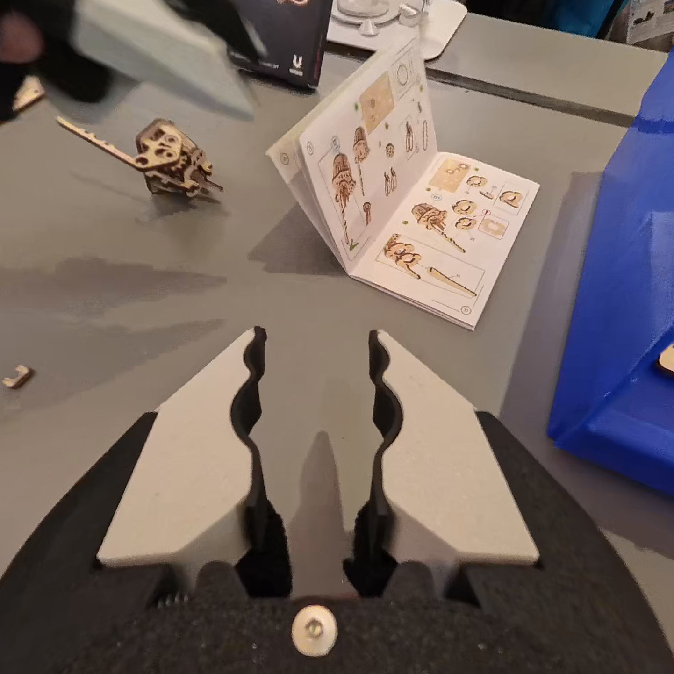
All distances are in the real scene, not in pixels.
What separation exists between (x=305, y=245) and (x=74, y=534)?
24.2 cm

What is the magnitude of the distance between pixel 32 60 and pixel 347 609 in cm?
18.3

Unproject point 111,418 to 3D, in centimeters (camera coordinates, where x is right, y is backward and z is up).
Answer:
(-12.5, -19.8, -4.6)

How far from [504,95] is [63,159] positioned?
1.360 ft

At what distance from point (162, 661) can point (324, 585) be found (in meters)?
0.140

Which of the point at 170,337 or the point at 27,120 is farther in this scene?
the point at 27,120

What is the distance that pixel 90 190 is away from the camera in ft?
0.991

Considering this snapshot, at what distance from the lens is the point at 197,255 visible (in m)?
0.270

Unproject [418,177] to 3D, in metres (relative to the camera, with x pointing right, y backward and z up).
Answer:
(0.064, -0.321, 0.125)

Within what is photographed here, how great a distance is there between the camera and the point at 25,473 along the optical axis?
17.9cm

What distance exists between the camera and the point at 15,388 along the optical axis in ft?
0.671

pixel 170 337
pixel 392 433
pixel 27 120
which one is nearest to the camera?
pixel 392 433

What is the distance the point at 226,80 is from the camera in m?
0.149

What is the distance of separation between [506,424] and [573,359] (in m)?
0.051

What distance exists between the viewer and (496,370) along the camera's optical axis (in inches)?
9.03

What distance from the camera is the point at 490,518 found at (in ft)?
0.218

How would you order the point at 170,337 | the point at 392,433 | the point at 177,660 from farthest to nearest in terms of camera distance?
1. the point at 170,337
2. the point at 392,433
3. the point at 177,660

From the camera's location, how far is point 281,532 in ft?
0.562

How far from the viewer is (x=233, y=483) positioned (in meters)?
0.071

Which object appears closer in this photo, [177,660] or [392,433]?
[177,660]

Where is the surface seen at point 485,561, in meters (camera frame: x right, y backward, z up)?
(0.024, -0.060, -0.037)

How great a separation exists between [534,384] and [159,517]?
8.62 inches
